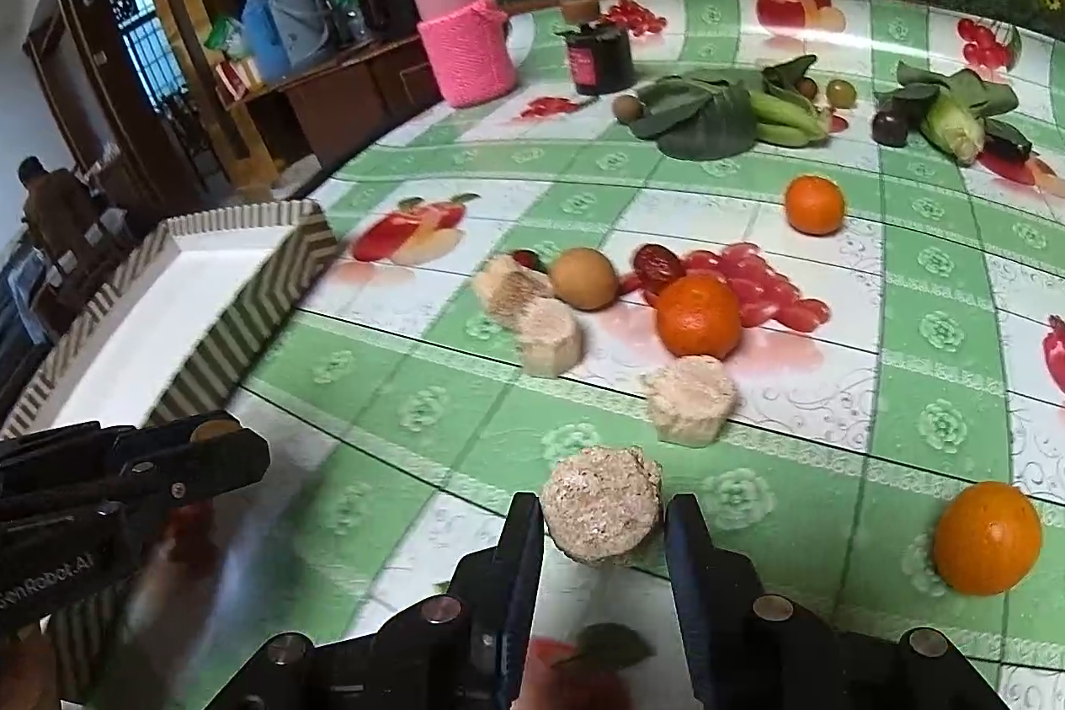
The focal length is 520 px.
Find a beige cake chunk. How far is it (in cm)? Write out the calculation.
Pixel: (604, 516)
Opposite edges: (545, 517), (661, 488)
Size in pixels = √((661 − 545)² + (517 − 488)²) = 120 px
Physical size ≈ 2.6 cm
Depth = focal length × physical size / size in pixels = 520 × 2.6 / 120 = 11.3 cm
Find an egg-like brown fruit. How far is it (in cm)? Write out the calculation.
Pixel: (584, 279)
Opposite edges: (574, 247), (595, 312)
Size in pixels = √((595 − 574)² + (312 − 247)²) = 68 px
Physical size ≈ 2.8 cm
Depth = focal length × physical size / size in pixels = 520 × 2.8 / 68 = 21.4 cm
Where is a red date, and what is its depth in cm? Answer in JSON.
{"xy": [658, 266], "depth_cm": 21.3}
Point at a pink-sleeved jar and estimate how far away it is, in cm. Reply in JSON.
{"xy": [465, 34], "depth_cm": 39.3}
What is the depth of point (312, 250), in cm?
27.7
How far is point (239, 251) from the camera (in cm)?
32.6
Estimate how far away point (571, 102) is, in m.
0.406
